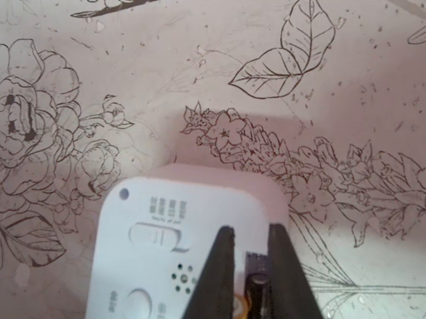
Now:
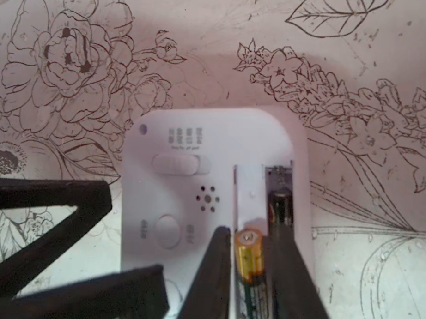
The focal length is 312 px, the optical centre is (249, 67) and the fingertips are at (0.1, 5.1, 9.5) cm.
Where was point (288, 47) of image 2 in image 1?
[231, 109]
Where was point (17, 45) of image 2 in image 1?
out of view
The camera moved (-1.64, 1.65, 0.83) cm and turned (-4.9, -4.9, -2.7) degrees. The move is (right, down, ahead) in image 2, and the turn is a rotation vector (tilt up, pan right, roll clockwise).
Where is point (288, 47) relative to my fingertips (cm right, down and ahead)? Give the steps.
Same point in image 1: (231, 109)
Lens distortion: small, but non-square pixels can throw off triangulation
Depth ≈ 16.8 cm
Right of the camera = (x - centre x) · depth / focal length = (288 - 249) · 16.8 / 312 = 2.1 cm
Down from the camera = (y - centre y) · depth / focal length = (47 - 67) · 16.8 / 312 = -1.1 cm
From the fingertips = (right, down, depth) - fingertips = (2.1, -1.1, 16.8) - (0.1, 5.1, 9.5) = (2.0, -6.2, 7.3) cm
If I closed now, would that point be between the fingertips? no
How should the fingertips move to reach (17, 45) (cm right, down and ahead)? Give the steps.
Same point in image 1: out of view, so can't triangulate
Depth ≈ 22.2 cm
Right of the camera = (x - centre x) · depth / focal length = (17 - 249) · 22.2 / 312 = -16.5 cm
Down from the camera = (y - centre y) · depth / focal length = (45 - 67) · 22.2 / 312 = -1.6 cm
From the fingertips = (right, down, depth) - fingertips = (-16.5, -1.6, 22.2) - (0.1, 5.1, 9.5) = (-16.6, -6.7, 12.7) cm
If I closed now, would that point be between the fingertips? no
